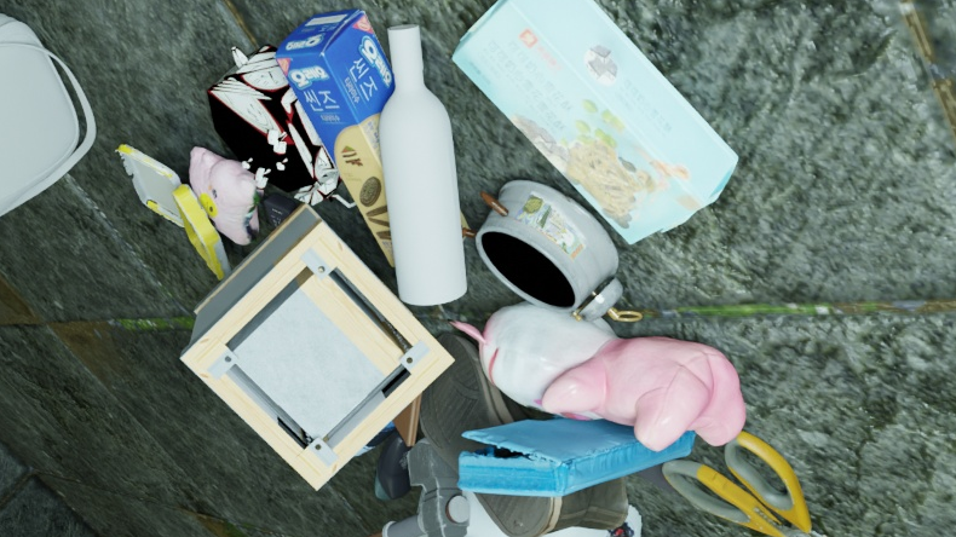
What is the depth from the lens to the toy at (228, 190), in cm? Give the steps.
Edges: (193, 147), (248, 244)
True size across the line of sight ~ 10.5 cm
Size in the image = sqrt((248 - 193)**2 + (244 - 147)**2) = 112 px
Focal length ~ 1110 px
Distance = focal length * true size / size in the image = 1110 * 10.5 / 112 = 104.1 cm
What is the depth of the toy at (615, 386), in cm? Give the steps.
Edges: (453, 326), (743, 395)
True size across the line of sight ~ 22.8 cm
Size in the image = sqrt((743 - 453)**2 + (395 - 326)**2) = 298 px
Distance = focal length * true size / size in the image = 1110 * 22.8 / 298 = 84.9 cm
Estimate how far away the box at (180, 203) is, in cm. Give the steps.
Edges: (116, 150), (229, 265)
True size across the line of sight ~ 16.1 cm
Size in the image = sqrt((229 - 116)**2 + (265 - 150)**2) = 161 px
Distance = focal length * true size / size in the image = 1110 * 16.1 / 161 = 111.0 cm
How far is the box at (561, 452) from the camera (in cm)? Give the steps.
Edges: (460, 454), (689, 454)
True size across the line of sight ~ 17.7 cm
Size in the image = 689 - 460 = 229 px
Distance = focal length * true size / size in the image = 1110 * 17.7 / 229 = 85.8 cm
